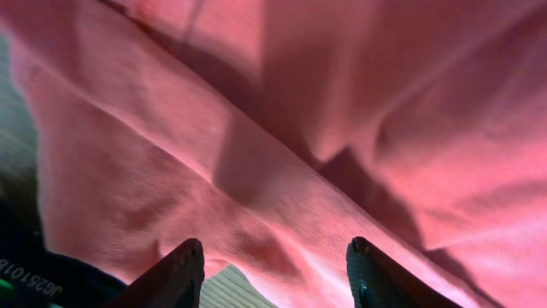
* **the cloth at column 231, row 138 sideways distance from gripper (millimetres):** left by 16
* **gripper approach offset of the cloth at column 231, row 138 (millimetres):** 27
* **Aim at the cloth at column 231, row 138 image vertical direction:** up
